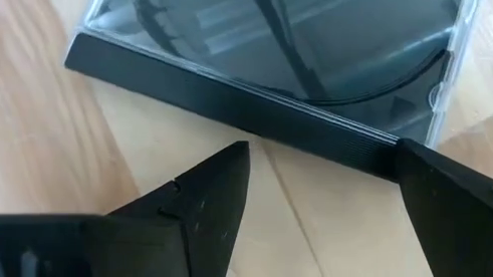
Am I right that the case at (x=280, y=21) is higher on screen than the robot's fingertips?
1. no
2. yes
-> 2.
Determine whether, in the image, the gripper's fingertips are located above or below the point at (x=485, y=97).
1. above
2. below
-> 2.
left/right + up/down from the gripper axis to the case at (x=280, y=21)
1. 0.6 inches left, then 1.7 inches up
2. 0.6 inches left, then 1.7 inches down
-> 1.
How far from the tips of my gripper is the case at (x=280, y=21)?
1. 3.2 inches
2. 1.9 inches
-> 2.
